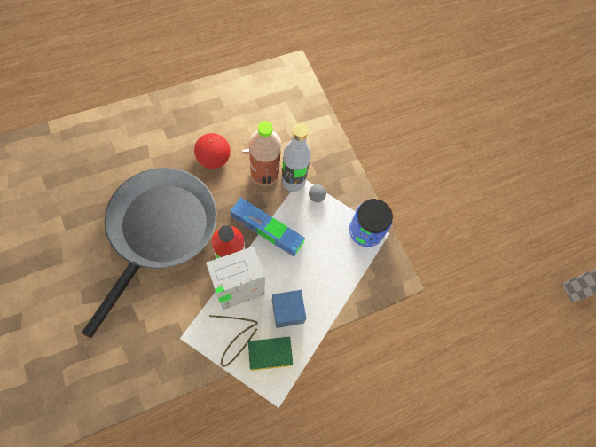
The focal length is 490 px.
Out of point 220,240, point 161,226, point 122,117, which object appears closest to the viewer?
point 220,240

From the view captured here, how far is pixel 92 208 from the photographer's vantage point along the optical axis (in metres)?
1.144

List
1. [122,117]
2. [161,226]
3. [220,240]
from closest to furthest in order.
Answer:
[220,240] → [161,226] → [122,117]

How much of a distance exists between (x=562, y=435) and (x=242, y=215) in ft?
5.380

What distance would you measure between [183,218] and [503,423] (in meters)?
1.530

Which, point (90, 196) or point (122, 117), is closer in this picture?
point (90, 196)

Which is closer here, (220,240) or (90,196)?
(220,240)

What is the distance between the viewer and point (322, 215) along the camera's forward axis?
46.31 inches

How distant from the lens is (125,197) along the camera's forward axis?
1.136 meters

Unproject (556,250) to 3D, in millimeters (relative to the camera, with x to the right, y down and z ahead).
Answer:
(1168, 122, 2177)

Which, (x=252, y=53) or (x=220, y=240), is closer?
(x=220, y=240)

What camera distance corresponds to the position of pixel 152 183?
45.64 inches

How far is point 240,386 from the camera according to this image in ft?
6.196

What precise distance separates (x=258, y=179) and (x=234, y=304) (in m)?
0.296

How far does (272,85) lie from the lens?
129.8 cm

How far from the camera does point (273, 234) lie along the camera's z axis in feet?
3.642

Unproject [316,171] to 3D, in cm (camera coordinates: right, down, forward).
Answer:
(4.5, -12.8, 121.7)

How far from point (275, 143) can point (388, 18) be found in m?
1.870

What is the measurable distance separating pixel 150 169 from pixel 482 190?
1641mm

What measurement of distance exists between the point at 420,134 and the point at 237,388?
141.3 centimetres

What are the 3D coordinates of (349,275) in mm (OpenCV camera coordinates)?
(119, 119, 1128)

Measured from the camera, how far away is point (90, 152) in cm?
119.4

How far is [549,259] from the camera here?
2.160m
